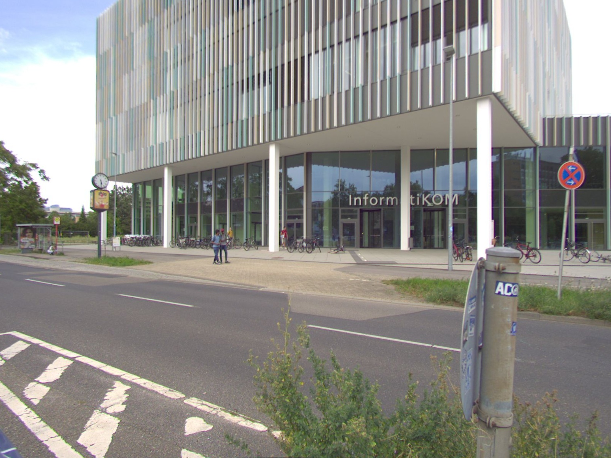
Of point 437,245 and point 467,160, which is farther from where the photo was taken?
point 437,245

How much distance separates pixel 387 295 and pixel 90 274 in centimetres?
1301

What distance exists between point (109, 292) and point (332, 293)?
249 inches

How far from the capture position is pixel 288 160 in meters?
34.7

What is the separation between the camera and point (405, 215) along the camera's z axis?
1170 inches

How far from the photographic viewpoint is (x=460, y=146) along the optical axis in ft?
98.9

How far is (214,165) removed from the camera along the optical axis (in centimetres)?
3665

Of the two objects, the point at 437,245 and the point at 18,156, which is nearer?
the point at 437,245

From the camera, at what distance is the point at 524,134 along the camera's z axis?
26917 mm

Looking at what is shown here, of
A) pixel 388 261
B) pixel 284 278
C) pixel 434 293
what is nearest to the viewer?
pixel 434 293

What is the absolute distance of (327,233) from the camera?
31.5 meters

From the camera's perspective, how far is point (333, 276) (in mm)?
14358

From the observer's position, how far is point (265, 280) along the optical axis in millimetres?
13442

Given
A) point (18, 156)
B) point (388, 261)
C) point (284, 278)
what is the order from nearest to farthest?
point (284, 278)
point (388, 261)
point (18, 156)

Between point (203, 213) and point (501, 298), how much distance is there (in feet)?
117

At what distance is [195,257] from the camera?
25121 mm

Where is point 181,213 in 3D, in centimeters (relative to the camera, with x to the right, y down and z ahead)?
(-1420, -168, 4286)

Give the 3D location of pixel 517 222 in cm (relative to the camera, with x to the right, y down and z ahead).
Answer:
(2642, -78, 4957)

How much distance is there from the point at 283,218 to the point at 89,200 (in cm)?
1560

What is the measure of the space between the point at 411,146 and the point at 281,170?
35.3ft

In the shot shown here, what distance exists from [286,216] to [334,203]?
14.7 feet

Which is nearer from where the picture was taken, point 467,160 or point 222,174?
point 467,160

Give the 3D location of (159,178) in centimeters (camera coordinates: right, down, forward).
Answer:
(-1719, -583, 4366)
